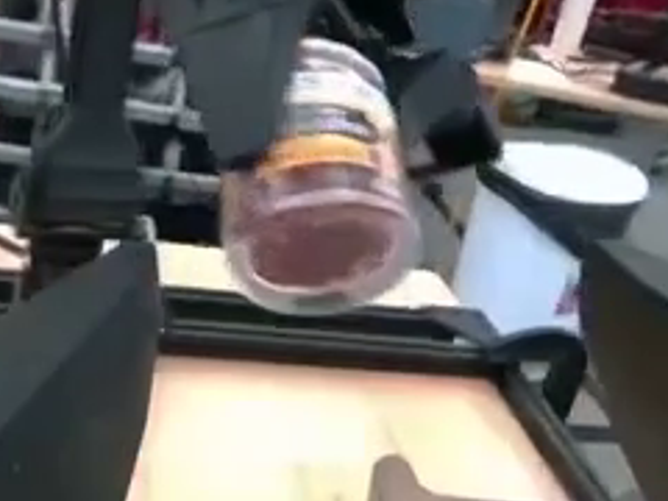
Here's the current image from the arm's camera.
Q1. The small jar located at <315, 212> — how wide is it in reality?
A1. 38 millimetres.

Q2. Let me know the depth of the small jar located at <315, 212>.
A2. 176 millimetres.

